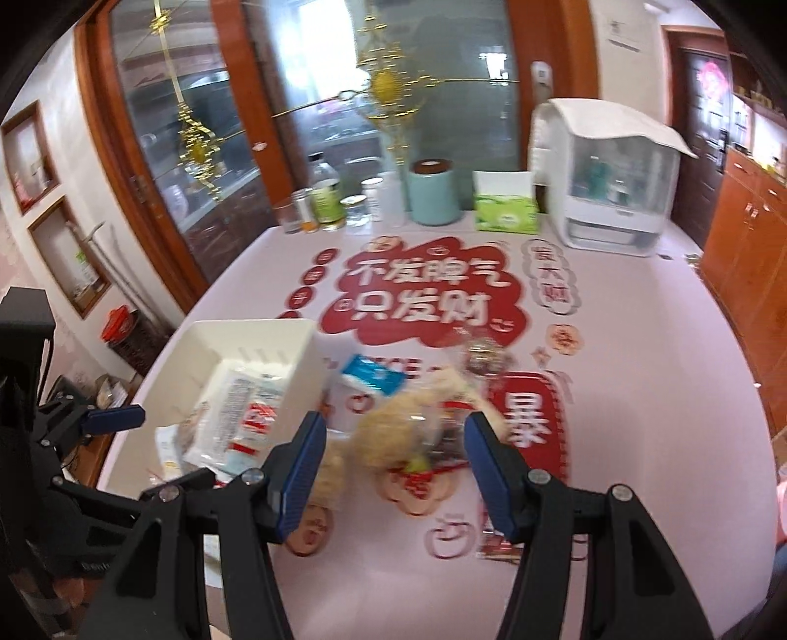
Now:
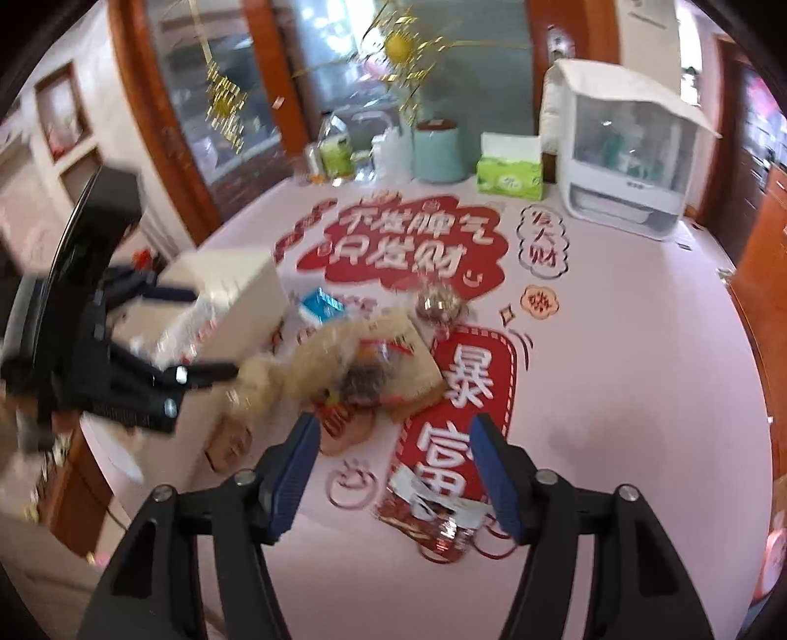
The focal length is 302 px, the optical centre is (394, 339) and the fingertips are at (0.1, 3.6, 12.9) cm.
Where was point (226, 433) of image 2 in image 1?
[303, 518]
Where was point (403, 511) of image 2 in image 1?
[505, 546]
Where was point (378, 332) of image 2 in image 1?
[438, 393]
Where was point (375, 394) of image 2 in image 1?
[460, 455]
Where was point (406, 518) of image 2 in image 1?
[511, 551]
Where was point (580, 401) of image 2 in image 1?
[617, 421]
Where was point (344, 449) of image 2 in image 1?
[434, 507]
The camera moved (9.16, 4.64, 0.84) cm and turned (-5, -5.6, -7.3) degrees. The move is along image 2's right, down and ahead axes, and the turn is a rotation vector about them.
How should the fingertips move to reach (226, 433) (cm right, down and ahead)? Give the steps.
Same point in image 1: (303, 518)
Lens distortion: too large to triangulate
Depth by eye ≈ 28.6 cm
Right of the camera ≈ -18.7 cm
Down from the camera ≈ 10.6 cm
Offset = (right, down, depth) - fingertips = (-18.7, 10.6, 28.6) - (0.1, 3.6, 12.9) = (-18.8, 7.0, 15.7) cm
Is that point where the fingertips would close? no
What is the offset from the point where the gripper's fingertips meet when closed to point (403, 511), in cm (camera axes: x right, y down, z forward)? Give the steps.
Same point in image 1: (505, 546)
Lens distortion: too large to triangulate
Depth by eye ≈ 20.5 cm
Right of the camera ≈ 0.7 cm
Down from the camera ≈ 13.2 cm
Offset = (right, down, depth) - fingertips = (0.7, 13.2, 20.5) - (0.1, 3.6, 12.9) = (0.6, 9.6, 7.6) cm
Is that point where the fingertips would close? no
